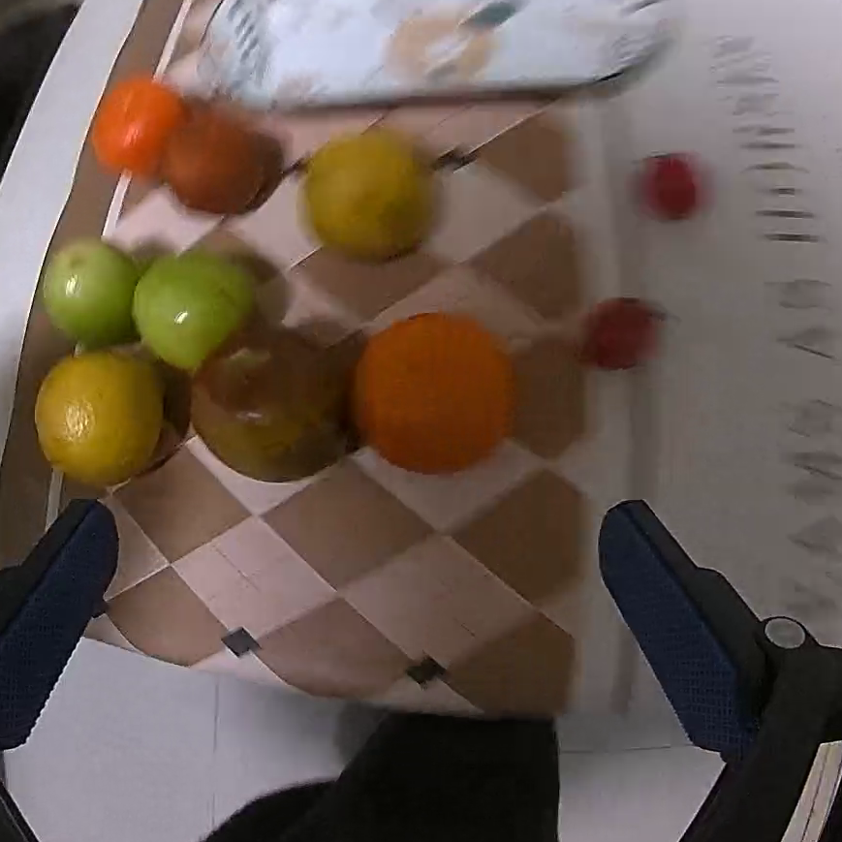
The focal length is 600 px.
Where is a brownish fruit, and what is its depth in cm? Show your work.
Pixel: (269, 410)
Endpoints: (211, 452), (342, 361)
Span in the image = √((342 - 211)² + (452 - 361)²) = 160 px
Physical span ≈ 5.9 cm
Depth = focal length × physical span / span in the image = 600 × 5.9 / 160 = 22.1 cm
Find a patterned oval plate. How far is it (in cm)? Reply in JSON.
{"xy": [439, 17], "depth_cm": 30.6}
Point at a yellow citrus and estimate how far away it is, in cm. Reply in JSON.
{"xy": [100, 420], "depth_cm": 23.0}
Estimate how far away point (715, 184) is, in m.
0.241
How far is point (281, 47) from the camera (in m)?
0.326
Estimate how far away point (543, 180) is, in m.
0.265
